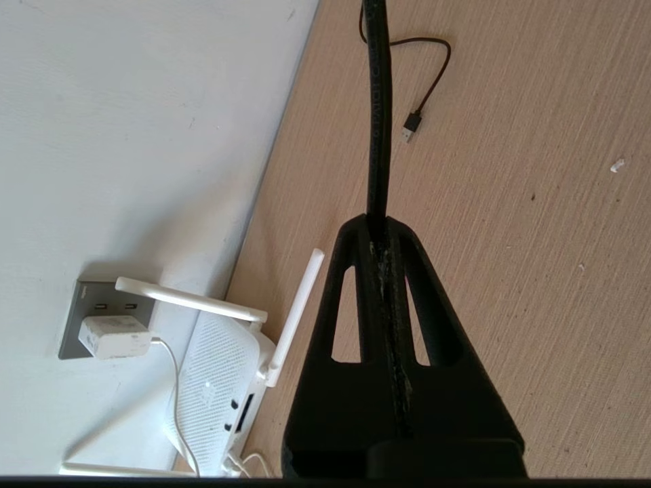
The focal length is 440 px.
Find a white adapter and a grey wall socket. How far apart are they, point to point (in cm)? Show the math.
White adapter: at (113, 336), depth: about 43.3 cm
Grey wall socket: at (73, 326), depth: about 43.9 cm
Gap in the image plane: about 4.4 cm
Depth gap = 43.9 - 43.3 = 0.6 cm
Total distance = sqrt(gap in the image plane^2 + depth gap^2) = sqrt(4.4^2 + 0.6^2) = 4.4 cm
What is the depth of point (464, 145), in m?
0.403
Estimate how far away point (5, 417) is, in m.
0.426
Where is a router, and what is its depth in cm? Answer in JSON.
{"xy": [215, 392], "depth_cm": 50.7}
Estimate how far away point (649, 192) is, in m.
0.315
